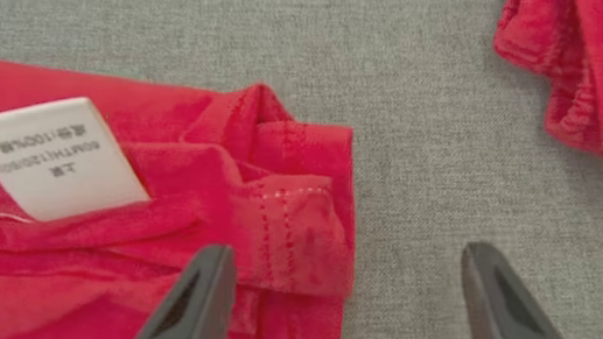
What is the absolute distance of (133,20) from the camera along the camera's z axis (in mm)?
199

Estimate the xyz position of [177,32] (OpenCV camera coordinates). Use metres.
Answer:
(-0.040, -0.045, 0.196)

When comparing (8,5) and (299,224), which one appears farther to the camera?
(8,5)

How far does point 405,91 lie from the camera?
0.592 ft

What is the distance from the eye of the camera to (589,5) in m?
0.143

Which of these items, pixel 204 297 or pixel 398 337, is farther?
pixel 398 337

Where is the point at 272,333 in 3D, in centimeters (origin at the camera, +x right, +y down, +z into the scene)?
(-0.7, 4.1, 14.1)

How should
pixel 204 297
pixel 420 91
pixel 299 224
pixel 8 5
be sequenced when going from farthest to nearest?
pixel 8 5
pixel 420 91
pixel 299 224
pixel 204 297

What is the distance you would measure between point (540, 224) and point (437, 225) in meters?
0.030

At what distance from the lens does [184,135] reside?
15.8 cm

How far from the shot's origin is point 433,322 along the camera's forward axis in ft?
0.488

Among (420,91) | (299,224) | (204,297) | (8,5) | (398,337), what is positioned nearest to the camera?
(204,297)

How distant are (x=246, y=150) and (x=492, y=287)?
76mm

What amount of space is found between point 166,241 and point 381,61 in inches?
3.58

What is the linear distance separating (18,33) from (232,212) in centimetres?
11.5

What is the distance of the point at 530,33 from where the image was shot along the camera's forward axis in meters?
0.160

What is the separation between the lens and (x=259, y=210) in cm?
12.7

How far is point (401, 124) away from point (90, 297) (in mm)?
98

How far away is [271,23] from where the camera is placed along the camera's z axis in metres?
0.196

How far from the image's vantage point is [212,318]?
9.2 cm

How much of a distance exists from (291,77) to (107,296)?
8.6 cm

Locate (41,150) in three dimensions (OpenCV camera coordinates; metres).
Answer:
(-0.053, -0.004, 0.123)
